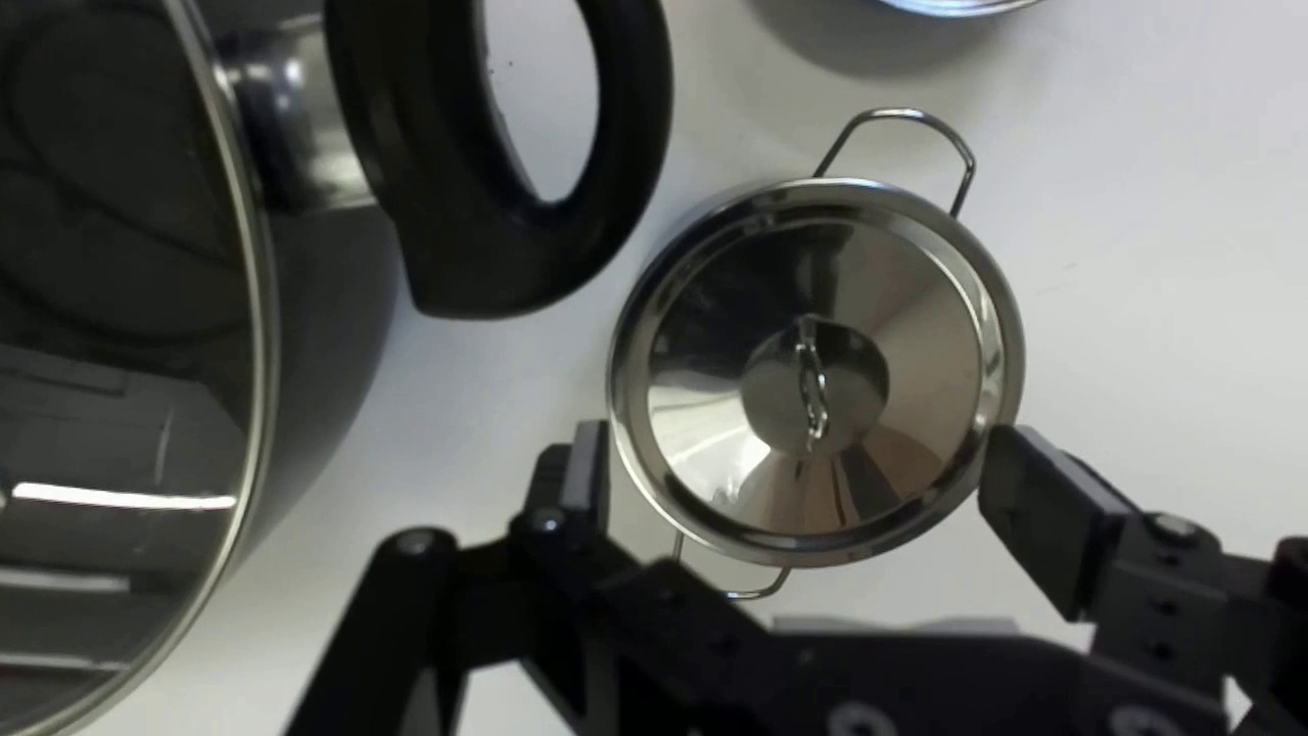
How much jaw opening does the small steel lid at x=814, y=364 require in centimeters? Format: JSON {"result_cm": 9.9}
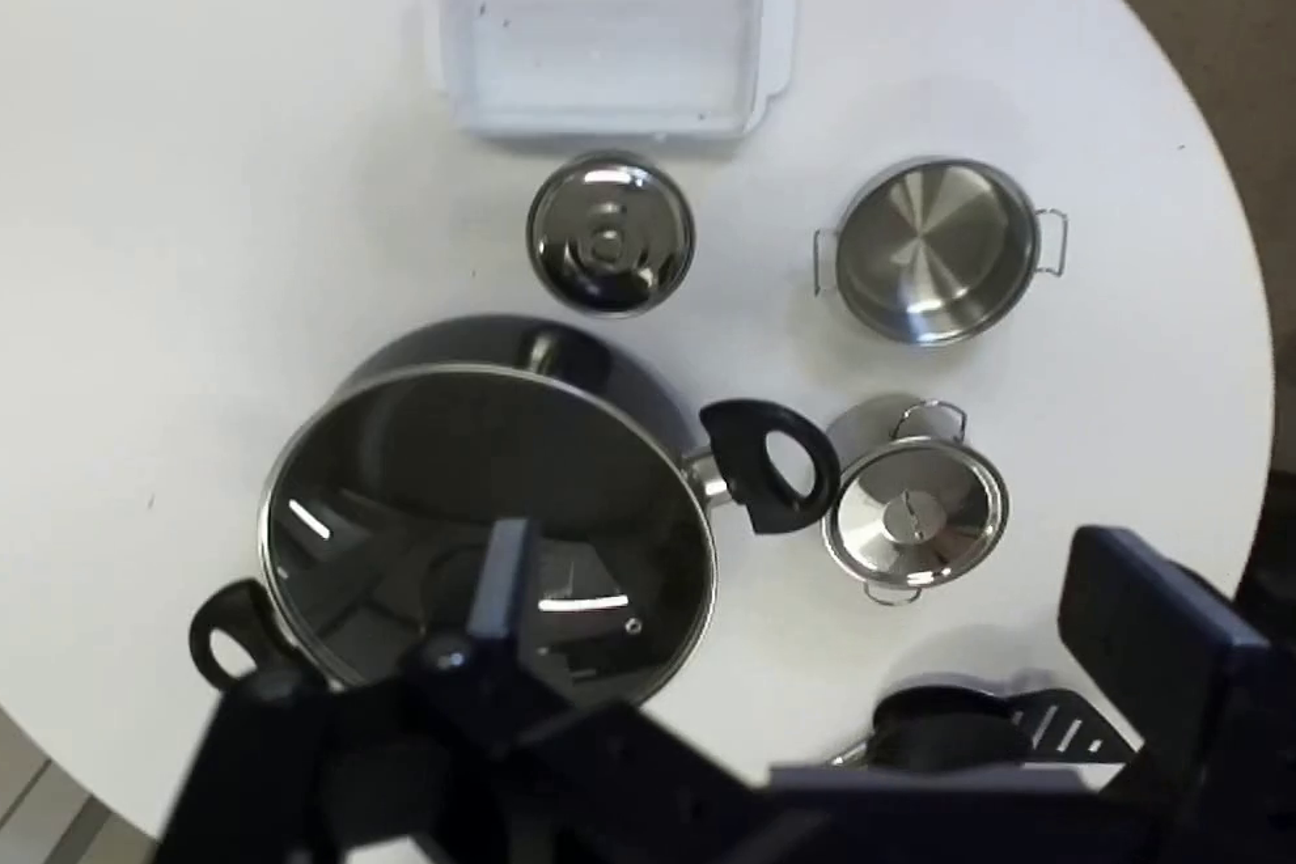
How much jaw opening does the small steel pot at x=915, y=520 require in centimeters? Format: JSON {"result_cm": 9.5}
